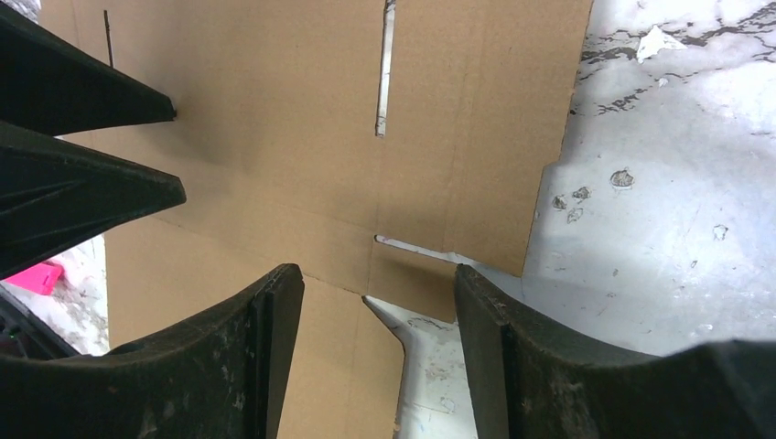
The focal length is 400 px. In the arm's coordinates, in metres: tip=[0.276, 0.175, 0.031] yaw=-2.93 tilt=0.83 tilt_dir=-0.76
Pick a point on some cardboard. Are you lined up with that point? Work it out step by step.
Cardboard: at (274, 137)
Going straight down, the gripper lands at: (400, 259)
Gap right in the picture ≈ -0.066 m
Gap up in the picture ≈ 0.050 m
Picture right, in the arm's axes = (cos(yaw), sin(yaw)) = (cos(-2.93), sin(-2.93)) = (-0.978, -0.210)
Picture up, in the arm's axes = (-sin(yaw), cos(yaw)) = (0.210, -0.978)
Move = gap right × picture right + gap up × picture up = -0.066 × (-0.978, -0.210) + 0.050 × (0.210, -0.978) = (0.075, -0.035) m
New position = tip + move = (0.276, 0.175) + (0.075, -0.035) = (0.351, 0.140) m
Distance to move = √(0.075² + (-0.035)²) = 0.083 m
Lined up (within 0.02 m)? 0.083 ≥ 0.02, so no
